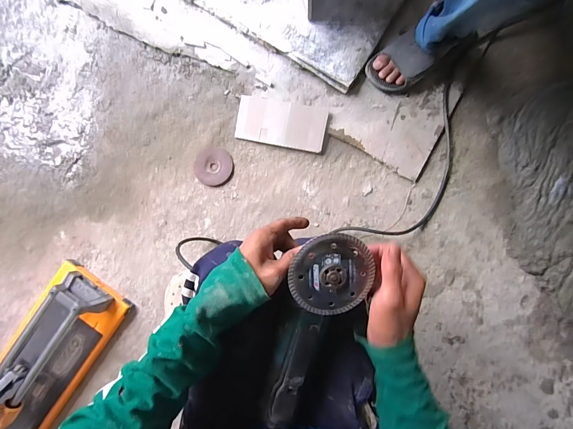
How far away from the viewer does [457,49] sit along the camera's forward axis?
29.75 inches

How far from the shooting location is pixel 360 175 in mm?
783

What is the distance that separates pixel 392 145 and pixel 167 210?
584 millimetres

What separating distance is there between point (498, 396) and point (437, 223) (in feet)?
1.39

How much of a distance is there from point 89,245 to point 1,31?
68.1cm

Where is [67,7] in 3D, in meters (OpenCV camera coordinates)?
(-0.608, -0.575, 0.878)

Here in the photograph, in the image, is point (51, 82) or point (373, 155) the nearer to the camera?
point (373, 155)

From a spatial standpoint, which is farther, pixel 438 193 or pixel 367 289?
pixel 438 193

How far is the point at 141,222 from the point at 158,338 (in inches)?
21.28

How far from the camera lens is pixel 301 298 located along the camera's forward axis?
361 millimetres

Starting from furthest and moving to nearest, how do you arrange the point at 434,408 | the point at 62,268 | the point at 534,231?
the point at 62,268
the point at 534,231
the point at 434,408

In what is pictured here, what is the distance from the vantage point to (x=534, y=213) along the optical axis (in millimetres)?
719

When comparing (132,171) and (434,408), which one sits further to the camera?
(132,171)

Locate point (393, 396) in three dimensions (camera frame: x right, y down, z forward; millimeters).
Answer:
(120, 205, 356)

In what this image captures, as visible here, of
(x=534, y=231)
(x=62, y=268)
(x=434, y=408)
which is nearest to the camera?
(x=434, y=408)

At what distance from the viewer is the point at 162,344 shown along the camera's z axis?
334mm

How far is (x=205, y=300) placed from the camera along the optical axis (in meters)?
0.33

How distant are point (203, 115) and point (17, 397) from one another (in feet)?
2.54

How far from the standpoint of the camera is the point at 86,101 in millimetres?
854

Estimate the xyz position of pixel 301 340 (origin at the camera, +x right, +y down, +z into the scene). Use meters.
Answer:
(0.019, 0.156, 0.391)

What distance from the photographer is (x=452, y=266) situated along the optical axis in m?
0.76

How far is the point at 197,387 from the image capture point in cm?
43.4

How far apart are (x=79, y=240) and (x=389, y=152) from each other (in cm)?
81.5
